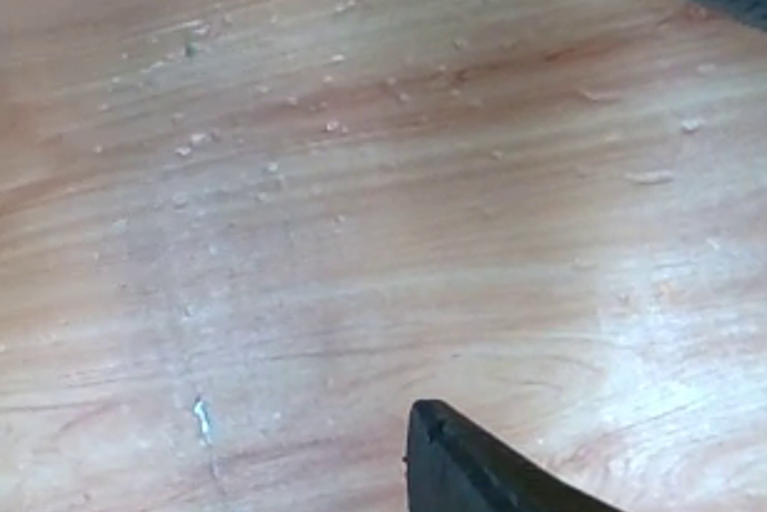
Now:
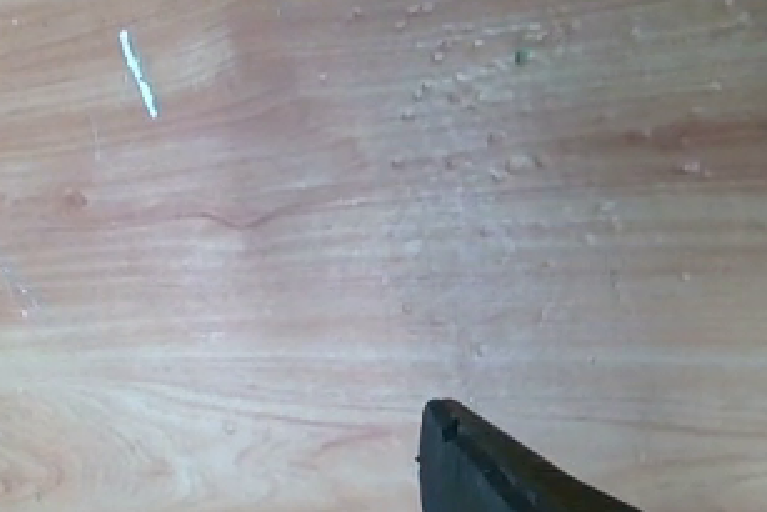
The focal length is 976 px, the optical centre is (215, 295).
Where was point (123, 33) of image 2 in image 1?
out of view
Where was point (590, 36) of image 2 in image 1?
[242, 26]
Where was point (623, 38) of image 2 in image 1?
[266, 26]
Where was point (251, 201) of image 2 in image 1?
out of view
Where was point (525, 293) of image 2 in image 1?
[219, 253]
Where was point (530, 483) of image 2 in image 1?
on the gripper
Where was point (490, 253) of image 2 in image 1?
[186, 222]
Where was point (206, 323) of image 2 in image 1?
out of view
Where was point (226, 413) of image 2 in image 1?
out of view
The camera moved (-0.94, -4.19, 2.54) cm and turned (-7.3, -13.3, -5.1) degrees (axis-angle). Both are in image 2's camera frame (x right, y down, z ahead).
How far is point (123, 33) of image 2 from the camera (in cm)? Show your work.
Same point in image 1: out of view, so can't triangulate
Depth ≈ 27.5 cm
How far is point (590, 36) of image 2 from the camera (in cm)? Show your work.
Same point in image 1: (242, 26)
Lens distortion: small
Without the rotation = (242, 26) rotated by (7.3, 13.3, 5.1) degrees = (513, -113)
Shift in y = -113 - 36 = -149 px
Pixels from centre = -113 - 295 = -408 px
Depth = (focal length × move down - pixels from centre × move ahead) / shift = (976 × (-4.19) - (-408) × 2.54) / (-149) = (-4089.44 - (-1036.32)) / (-149) = -3053.12 / (-149) = 20.5 cm
